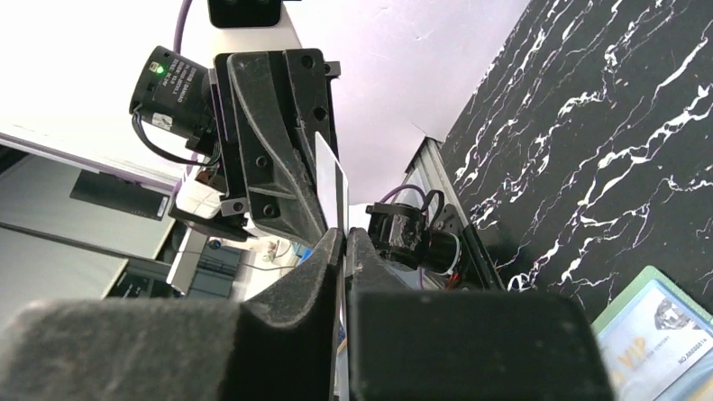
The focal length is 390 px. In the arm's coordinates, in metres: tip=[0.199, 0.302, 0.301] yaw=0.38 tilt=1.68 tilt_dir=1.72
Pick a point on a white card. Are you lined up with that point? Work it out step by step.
White card: at (653, 346)
Spot straight below the gripper: right of the image
Offset right in the image ≈ -0.048 m
Offset up in the image ≈ 0.055 m
Image right, in the arm's axes = (cos(yaw), sin(yaw)) = (cos(0.38), sin(0.38)) = (0.929, 0.371)
Image up, in the arm's axes = (-sin(yaw), cos(yaw)) = (-0.371, 0.929)
Move = offset right · image right + offset up · image up = -0.048 · (0.929, 0.371) + 0.055 · (-0.371, 0.929) = (-0.065, 0.033) m
Target = tip + move = (0.199, 0.302) + (-0.065, 0.033) = (0.134, 0.335) m
Distance to move = √((-0.065)² + 0.033²) = 0.073 m
Lined up (within 0.02 m)? 0.073 ≥ 0.02, so no
